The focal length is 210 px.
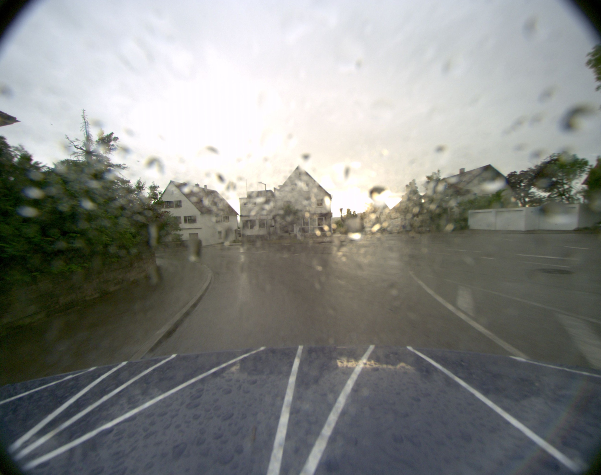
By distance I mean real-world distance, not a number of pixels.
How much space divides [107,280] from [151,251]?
559 centimetres

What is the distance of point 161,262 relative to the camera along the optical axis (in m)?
18.0

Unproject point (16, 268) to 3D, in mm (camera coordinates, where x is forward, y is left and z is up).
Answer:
(4778, 6452, -655)

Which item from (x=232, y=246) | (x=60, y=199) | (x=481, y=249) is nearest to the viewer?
(x=60, y=199)

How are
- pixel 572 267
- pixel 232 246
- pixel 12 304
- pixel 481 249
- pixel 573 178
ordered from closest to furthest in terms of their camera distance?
pixel 12 304 → pixel 572 267 → pixel 481 249 → pixel 232 246 → pixel 573 178

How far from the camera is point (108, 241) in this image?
7.05m

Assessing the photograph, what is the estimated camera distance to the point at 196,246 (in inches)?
1413

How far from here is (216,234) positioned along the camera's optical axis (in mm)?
40921

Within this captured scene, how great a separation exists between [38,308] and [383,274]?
347 inches

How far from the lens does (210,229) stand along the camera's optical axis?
3888 centimetres

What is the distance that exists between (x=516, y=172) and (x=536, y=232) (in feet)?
54.0

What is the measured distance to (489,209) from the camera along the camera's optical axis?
26.3 m

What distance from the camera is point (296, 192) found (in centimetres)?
3412

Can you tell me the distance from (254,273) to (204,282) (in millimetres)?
2185

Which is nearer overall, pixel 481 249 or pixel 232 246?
pixel 481 249

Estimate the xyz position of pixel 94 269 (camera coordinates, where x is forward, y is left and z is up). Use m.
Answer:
(6.07, 5.95, -0.86)

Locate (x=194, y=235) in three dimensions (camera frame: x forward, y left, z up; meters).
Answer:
(37.06, 18.87, 0.67)

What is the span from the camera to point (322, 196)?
33.6m

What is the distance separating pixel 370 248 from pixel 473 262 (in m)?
7.14

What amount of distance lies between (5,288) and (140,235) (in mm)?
6580

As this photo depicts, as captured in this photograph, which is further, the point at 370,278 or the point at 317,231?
the point at 317,231

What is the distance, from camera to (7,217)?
4169mm

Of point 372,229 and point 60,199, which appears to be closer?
point 60,199
